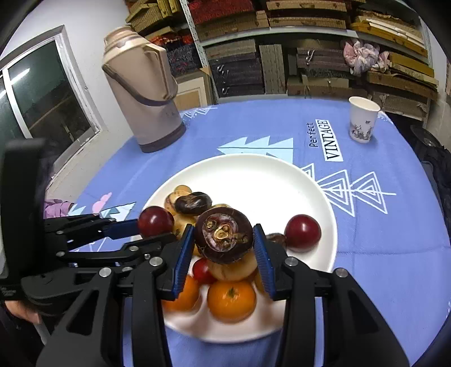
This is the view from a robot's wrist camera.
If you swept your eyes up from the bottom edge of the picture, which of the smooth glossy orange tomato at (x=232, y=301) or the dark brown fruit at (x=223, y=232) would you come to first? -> the smooth glossy orange tomato
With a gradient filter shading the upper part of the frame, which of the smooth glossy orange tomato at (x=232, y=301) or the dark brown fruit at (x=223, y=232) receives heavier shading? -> the dark brown fruit
